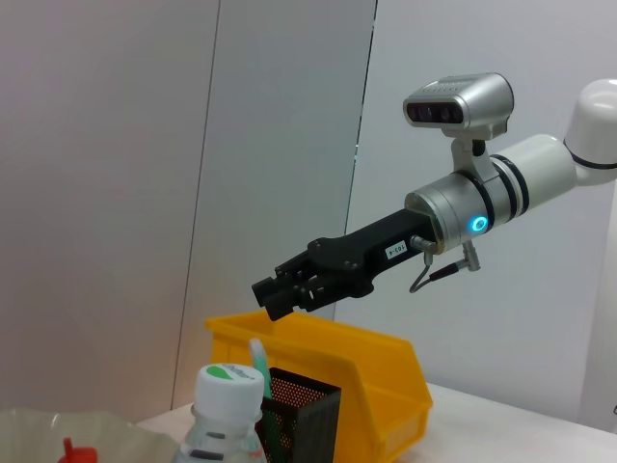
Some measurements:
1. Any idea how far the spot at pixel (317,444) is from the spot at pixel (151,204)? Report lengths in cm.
Around 29.2 cm.
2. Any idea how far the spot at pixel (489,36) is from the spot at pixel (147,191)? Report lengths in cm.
Around 60.7 cm.
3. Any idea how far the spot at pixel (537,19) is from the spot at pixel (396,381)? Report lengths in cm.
Around 59.0 cm.
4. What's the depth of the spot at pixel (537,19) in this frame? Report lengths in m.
Around 0.885 m.
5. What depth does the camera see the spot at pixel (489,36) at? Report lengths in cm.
Around 91.3 cm.
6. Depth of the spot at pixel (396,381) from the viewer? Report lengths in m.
Around 0.653 m.
